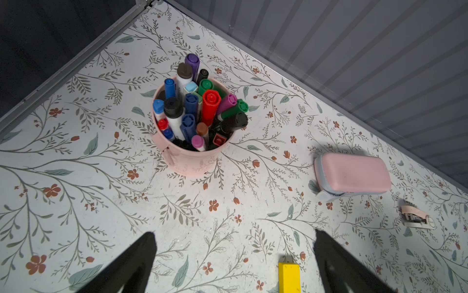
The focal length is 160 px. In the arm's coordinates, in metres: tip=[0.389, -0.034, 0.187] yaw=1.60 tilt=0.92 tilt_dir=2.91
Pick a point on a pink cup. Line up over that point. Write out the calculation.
Pink cup: at (184, 161)
Going straight down, the gripper lands at: (197, 228)
Error right in the picture ≈ -0.031 m
Error up in the picture ≈ 0.068 m
Picture right, in the arm's axes = (cos(yaw), sin(yaw)) = (cos(1.60), sin(1.60)) = (-0.029, 1.000)
Picture up, in the arm's axes = (-sin(yaw), cos(yaw)) = (-1.000, -0.029)
Move = error right × picture right + error up × picture up = -0.031 × (-0.029, 1.000) + 0.068 × (-1.000, -0.029) = (-0.067, -0.033) m
Target = tip + move = (0.389, -0.034) + (-0.067, -0.033) = (0.322, -0.067) m
Distance to move = √((-0.067)² + (-0.033)²) = 0.075 m
Lined up already (within 0.02 m)? 0.075 ≥ 0.02, so no
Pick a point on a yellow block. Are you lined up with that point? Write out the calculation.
Yellow block: at (288, 270)
Going straight down, the gripper lands at: (197, 228)
Error right in the picture ≈ 0.137 m
Error up in the picture ≈ -0.054 m
Picture right, in the arm's axes = (cos(yaw), sin(yaw)) = (cos(1.60), sin(1.60)) = (-0.029, 1.000)
Picture up, in the arm's axes = (-sin(yaw), cos(yaw)) = (-1.000, -0.029)
Move = error right × picture right + error up × picture up = 0.137 × (-0.029, 1.000) + (-0.054) × (-1.000, -0.029) = (0.050, 0.139) m
Target = tip + move = (0.389, -0.034) + (0.050, 0.139) = (0.439, 0.105) m
Distance to move = √(0.050² + 0.139²) = 0.148 m
Lined up (within 0.02 m)? 0.148 ≥ 0.02, so no
